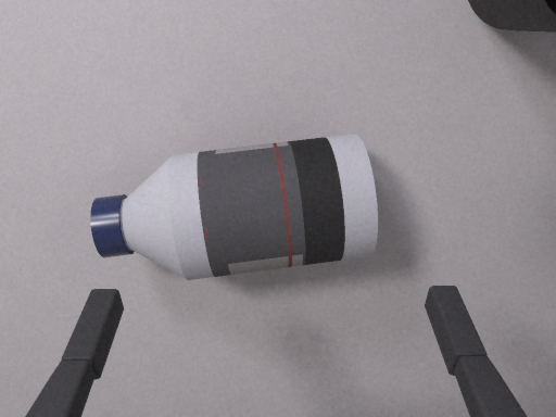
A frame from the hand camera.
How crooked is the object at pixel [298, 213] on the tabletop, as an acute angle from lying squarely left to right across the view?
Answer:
6 degrees
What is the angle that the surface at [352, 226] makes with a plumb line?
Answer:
86 degrees
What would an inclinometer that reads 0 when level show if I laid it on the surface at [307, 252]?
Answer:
28 degrees
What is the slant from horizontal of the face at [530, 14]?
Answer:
90 degrees
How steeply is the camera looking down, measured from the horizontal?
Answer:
69 degrees
